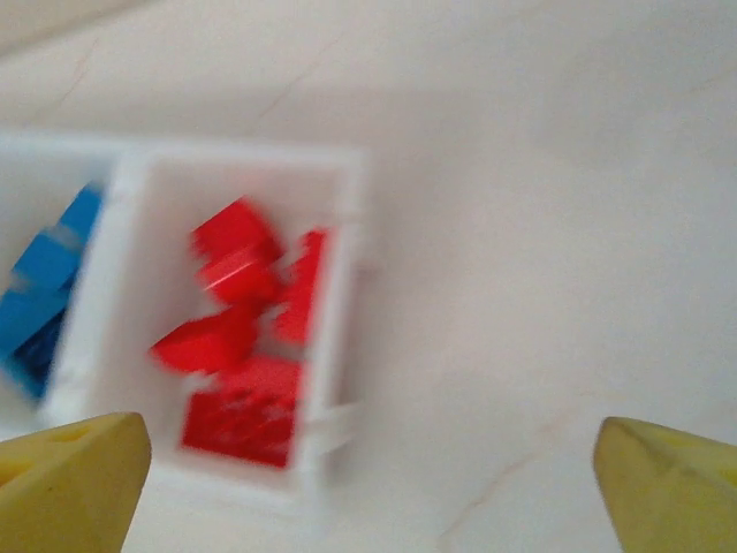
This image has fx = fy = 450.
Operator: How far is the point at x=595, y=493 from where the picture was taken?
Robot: around 223 mm
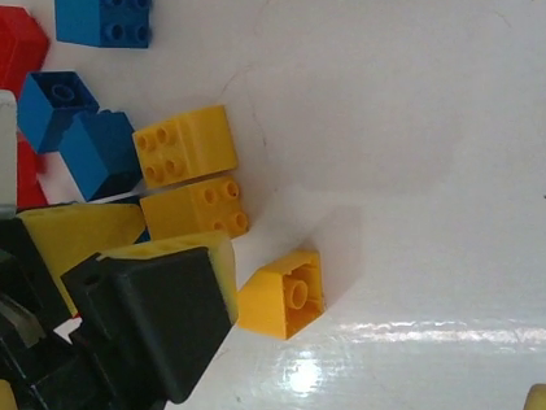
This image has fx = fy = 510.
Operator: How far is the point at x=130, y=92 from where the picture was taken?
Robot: around 292 mm
